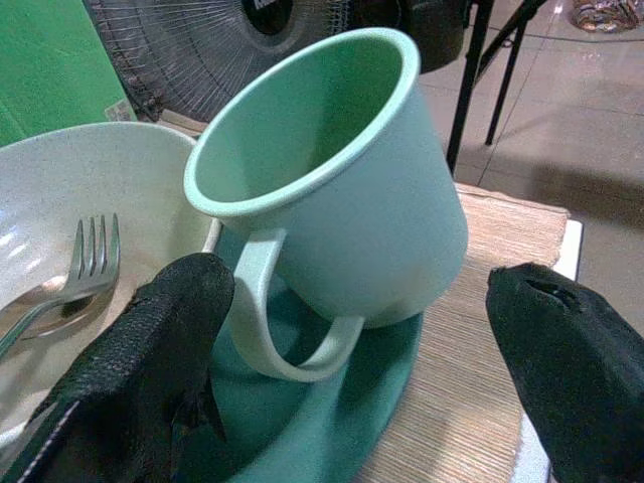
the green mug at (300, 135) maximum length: 10.0 cm.
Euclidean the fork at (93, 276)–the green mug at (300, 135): 12.2 cm.
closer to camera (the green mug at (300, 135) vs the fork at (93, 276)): The green mug.
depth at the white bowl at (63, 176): 19.5 cm.
